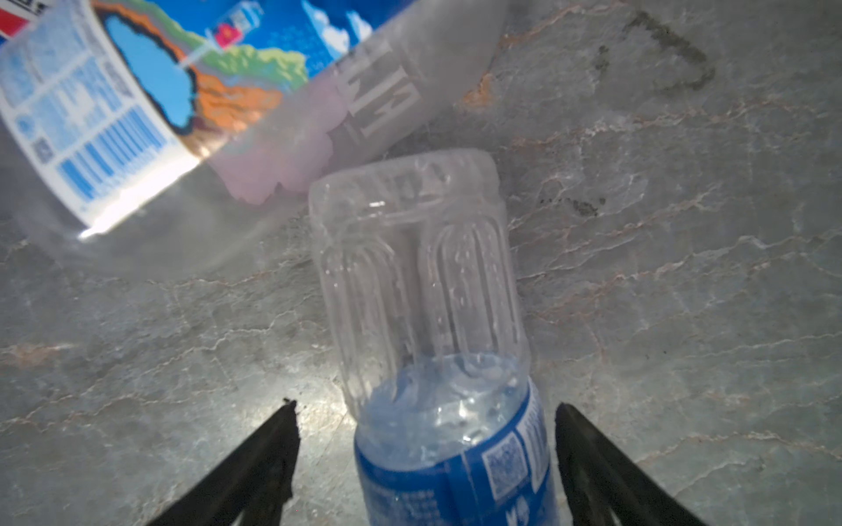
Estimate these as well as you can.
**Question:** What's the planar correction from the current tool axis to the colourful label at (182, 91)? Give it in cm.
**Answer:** 5.1 cm left / 8.8 cm up.

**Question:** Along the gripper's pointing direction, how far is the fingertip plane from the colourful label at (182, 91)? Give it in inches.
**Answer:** 0.4 in.

